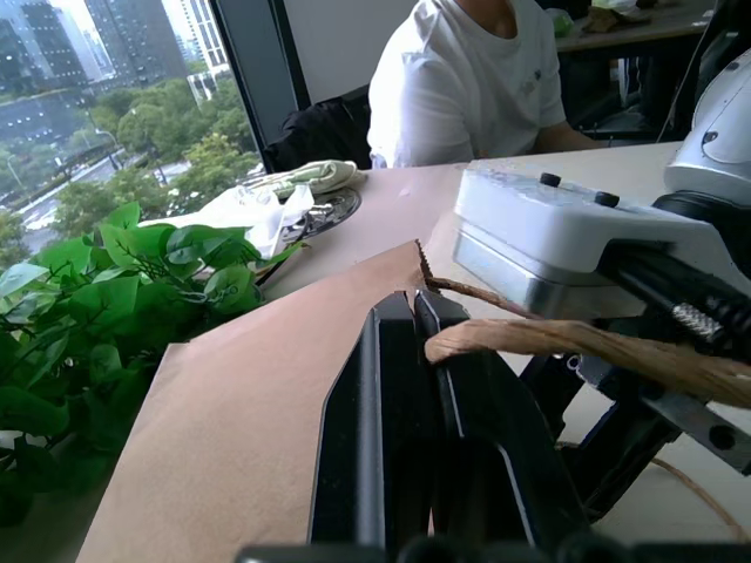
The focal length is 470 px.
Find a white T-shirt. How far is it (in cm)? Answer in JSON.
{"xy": [464, 82], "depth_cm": 80.4}
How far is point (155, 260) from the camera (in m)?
0.41
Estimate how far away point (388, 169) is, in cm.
81.0
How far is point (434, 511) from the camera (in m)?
0.07
